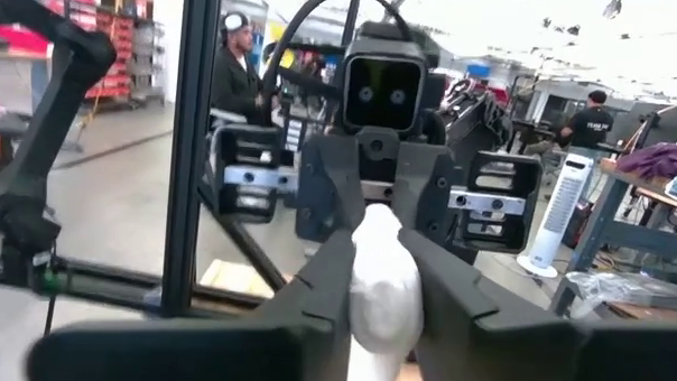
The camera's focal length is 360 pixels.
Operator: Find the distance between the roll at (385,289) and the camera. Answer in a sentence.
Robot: The estimated depth of the roll at (385,289) from the camera is 8.2 centimeters.
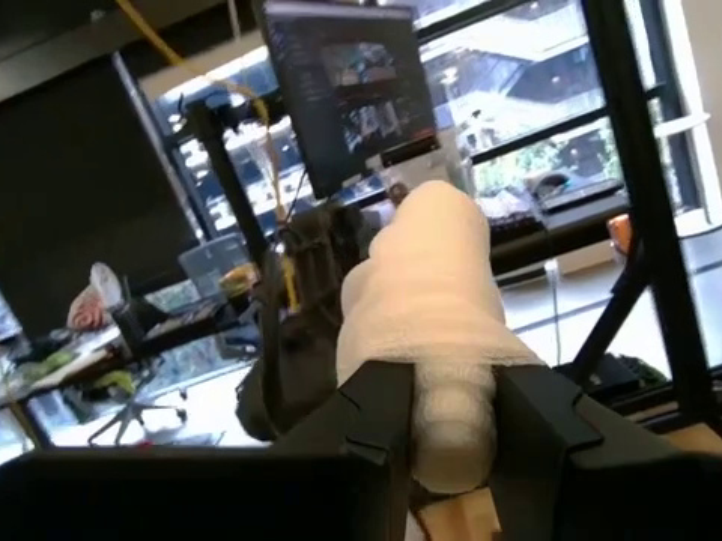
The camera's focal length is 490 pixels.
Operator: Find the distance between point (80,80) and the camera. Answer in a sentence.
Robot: The estimated depth of point (80,80) from the camera is 296.6 centimeters.
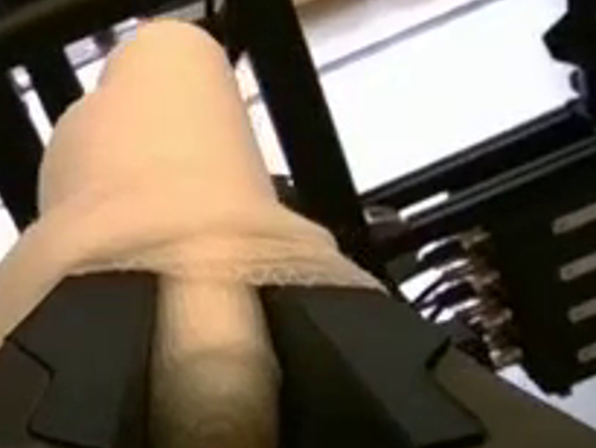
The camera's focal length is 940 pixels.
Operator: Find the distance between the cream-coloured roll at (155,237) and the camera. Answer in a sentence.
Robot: The estimated depth of the cream-coloured roll at (155,237) from the camera is 9.5 centimeters.
